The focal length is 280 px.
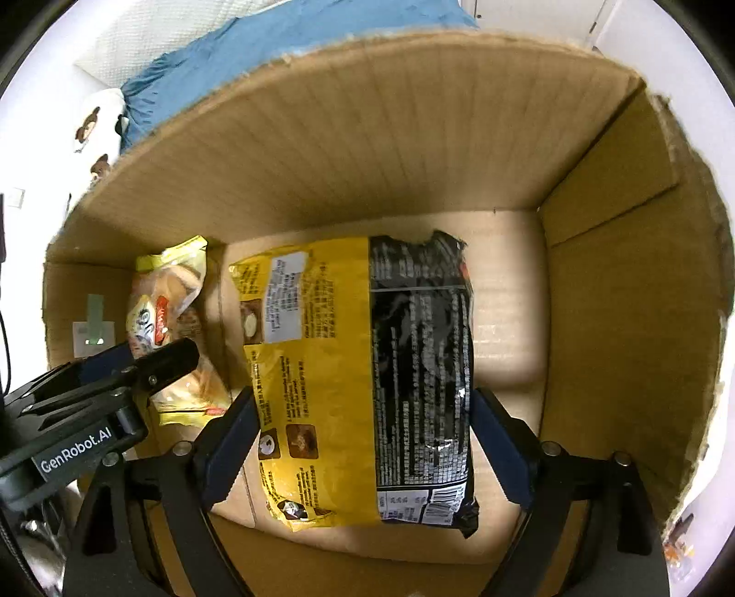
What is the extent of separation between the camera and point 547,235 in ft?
0.393

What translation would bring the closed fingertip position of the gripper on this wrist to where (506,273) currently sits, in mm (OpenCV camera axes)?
(70, -55, 1)

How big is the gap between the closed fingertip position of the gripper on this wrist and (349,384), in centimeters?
2.4

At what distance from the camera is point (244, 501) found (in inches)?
7.22

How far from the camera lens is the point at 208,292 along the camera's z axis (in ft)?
0.551

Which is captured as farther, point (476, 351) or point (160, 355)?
point (476, 351)

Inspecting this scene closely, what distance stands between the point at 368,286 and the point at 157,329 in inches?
4.78

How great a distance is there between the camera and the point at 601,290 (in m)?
0.079

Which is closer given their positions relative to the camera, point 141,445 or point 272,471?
point 272,471

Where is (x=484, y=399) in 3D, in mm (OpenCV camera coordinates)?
(44, 33, 95)

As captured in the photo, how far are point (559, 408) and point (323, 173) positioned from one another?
0.497 ft

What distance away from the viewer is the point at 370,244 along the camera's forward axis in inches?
4.33

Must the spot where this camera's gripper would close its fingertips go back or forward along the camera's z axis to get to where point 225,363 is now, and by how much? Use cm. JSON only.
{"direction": "forward", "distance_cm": 3.8}

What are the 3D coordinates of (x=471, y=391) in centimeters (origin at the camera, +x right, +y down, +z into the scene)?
(4.2, 3.2, 10.4)

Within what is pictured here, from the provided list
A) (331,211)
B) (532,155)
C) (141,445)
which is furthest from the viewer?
(141,445)

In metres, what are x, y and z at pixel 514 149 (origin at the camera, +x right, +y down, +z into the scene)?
(0.049, -0.054, 0.073)

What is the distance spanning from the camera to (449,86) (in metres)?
0.049

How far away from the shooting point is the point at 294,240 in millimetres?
155

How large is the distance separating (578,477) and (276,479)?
122 millimetres

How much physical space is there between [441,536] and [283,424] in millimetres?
141

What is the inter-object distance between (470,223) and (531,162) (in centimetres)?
5.5

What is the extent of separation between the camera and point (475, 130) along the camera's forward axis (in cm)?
6.6

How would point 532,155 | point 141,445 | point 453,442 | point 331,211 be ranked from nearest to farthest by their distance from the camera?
point 532,155
point 453,442
point 331,211
point 141,445

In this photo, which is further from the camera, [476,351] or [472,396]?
[476,351]

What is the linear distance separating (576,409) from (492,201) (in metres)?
0.106

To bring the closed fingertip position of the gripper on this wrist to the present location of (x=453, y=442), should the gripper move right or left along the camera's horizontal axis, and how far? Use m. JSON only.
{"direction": "right", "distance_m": 0.035}

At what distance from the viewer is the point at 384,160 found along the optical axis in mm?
86
